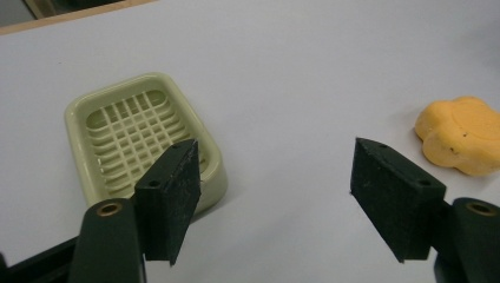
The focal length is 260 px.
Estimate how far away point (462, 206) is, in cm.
6.4
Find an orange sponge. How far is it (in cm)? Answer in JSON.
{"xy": [464, 135], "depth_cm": 18.0}
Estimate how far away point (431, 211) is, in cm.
6.8
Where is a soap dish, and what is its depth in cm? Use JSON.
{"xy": [145, 142], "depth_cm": 19.5}
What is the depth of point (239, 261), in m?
0.160
